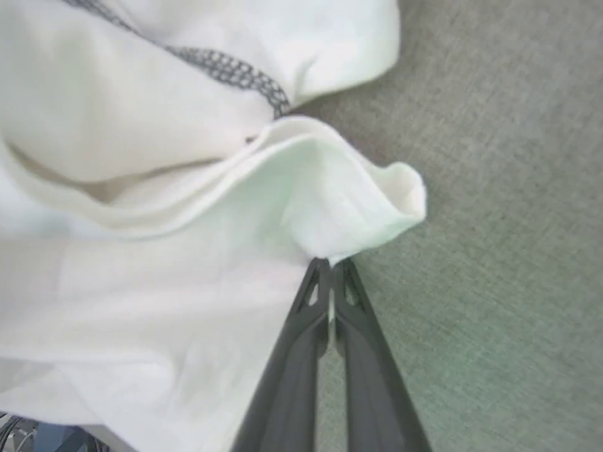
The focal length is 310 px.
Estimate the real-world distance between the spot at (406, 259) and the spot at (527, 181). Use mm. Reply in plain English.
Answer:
The spot at (406, 259) and the spot at (527, 181) sit about 41 millimetres from each other.
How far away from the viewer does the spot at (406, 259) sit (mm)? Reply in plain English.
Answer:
From where the picture was taken, the spot at (406, 259) is about 95 millimetres away.
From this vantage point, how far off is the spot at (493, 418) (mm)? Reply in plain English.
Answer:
From the viewpoint of this photo, the spot at (493, 418) is 95 millimetres away.
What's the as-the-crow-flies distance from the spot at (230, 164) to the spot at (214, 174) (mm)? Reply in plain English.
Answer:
Measured point to point, the spot at (230, 164) and the spot at (214, 174) are 6 millimetres apart.
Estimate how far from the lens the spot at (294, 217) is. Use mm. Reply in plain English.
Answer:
The distance from the camera to the spot at (294, 217) comes out to 98 millimetres.
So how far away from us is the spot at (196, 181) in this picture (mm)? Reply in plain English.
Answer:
From the viewpoint of this photo, the spot at (196, 181) is 95 millimetres away.
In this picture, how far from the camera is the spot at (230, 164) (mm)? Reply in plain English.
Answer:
The spot at (230, 164) lies at roughly 91 millimetres from the camera.
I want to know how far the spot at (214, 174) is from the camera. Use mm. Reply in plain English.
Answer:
The spot at (214, 174) appears at a camera distance of 93 millimetres.
